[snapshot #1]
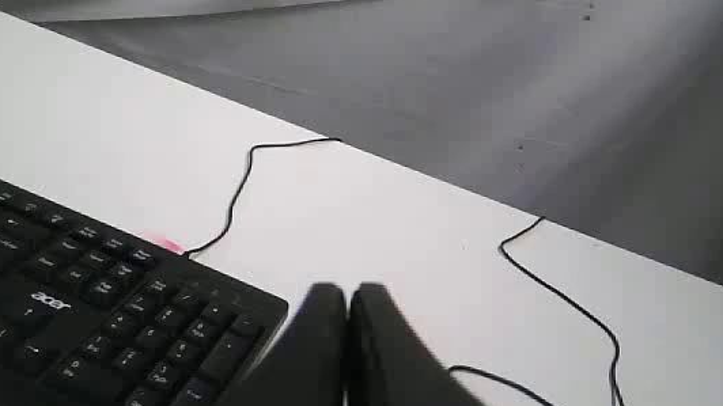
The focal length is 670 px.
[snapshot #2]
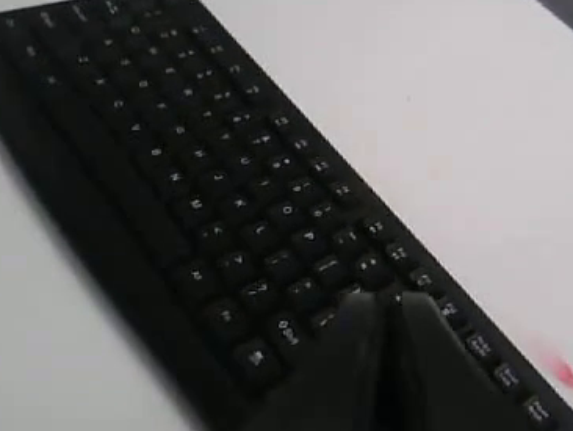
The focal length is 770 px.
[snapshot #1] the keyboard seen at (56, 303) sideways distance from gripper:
153 mm to the left
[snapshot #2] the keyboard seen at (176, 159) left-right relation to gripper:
left
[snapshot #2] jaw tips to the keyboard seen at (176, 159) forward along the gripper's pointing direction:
271 mm
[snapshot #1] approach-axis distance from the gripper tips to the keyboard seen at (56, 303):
222 mm
